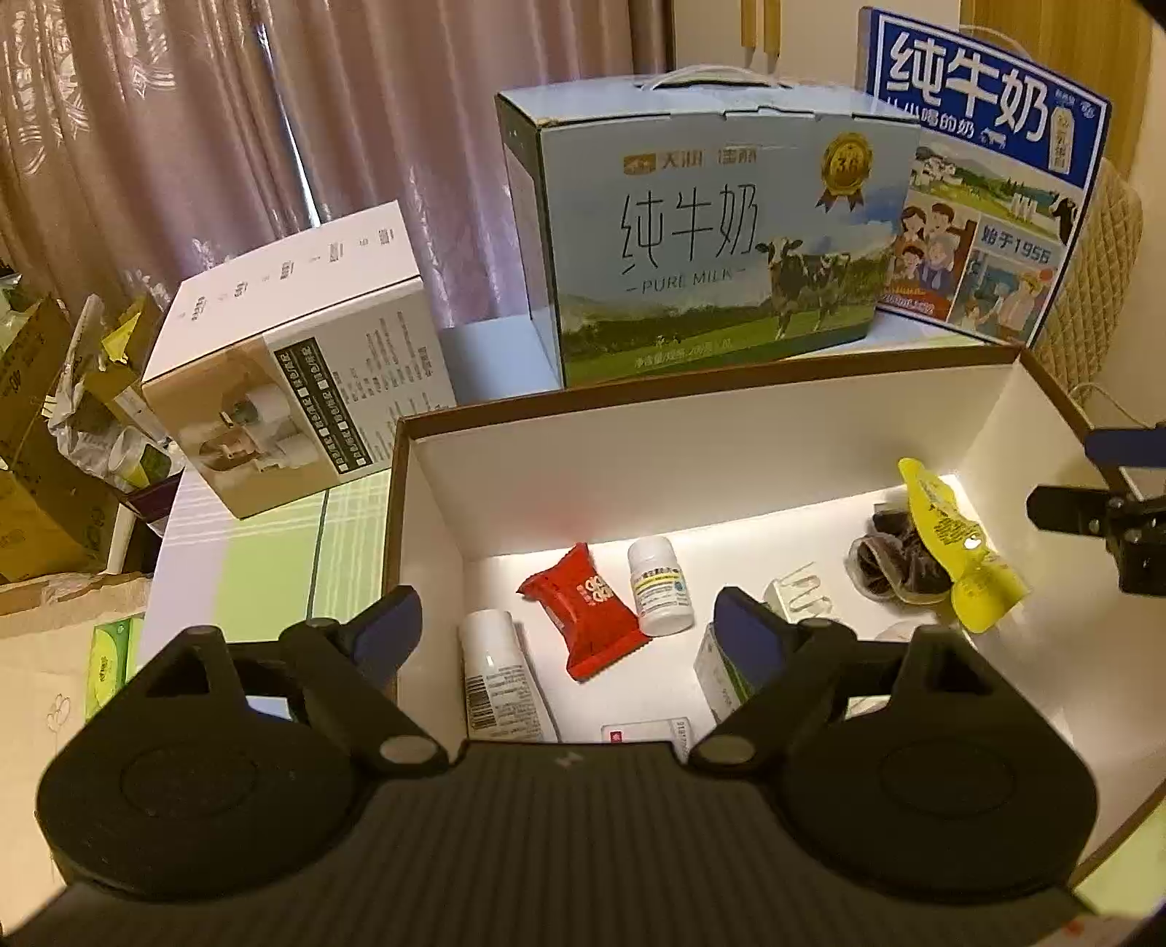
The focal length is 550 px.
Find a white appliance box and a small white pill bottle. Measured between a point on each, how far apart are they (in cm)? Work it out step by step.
White appliance box: pixel (307, 372), depth: about 28.3 cm
Small white pill bottle: pixel (660, 594), depth: about 26.3 cm
Difference across the image: about 22.7 cm
Depth difference = 28.3 - 26.3 = 2.0 cm
Straight-line distance = sqrt(difference across the image^2 + depth difference^2) = sqrt(22.7^2 + 2.0^2) = 22.8 cm
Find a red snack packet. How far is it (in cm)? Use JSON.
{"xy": [584, 616], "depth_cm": 26.5}
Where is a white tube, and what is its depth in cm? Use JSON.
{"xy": [503, 682], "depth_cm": 24.0}
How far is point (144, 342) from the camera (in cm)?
64.6
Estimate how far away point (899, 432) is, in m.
0.271
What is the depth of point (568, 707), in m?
0.252
